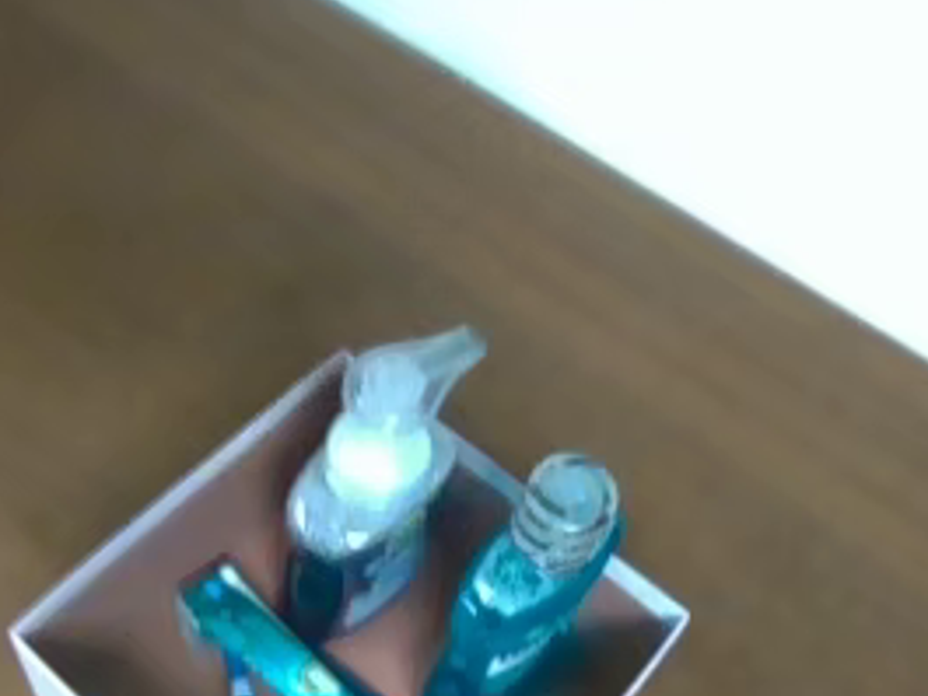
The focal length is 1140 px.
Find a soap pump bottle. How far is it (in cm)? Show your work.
Position in the image: (365, 484)
Endpoints: (312, 460), (432, 500)
Span in pixels = sqrt((432 - 312)^2 + (500 - 460)^2) = 126 px
Real span: about 5.2 cm
Depth = focal length * real span / span in pixels = 1140 * 5.2 / 126 = 47.0 cm
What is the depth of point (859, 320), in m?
0.70
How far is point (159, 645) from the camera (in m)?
0.53
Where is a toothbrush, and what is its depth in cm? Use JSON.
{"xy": [236, 669], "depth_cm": 51.0}
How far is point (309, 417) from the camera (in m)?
0.53
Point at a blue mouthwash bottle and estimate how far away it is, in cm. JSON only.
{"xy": [537, 571], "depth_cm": 41.1}
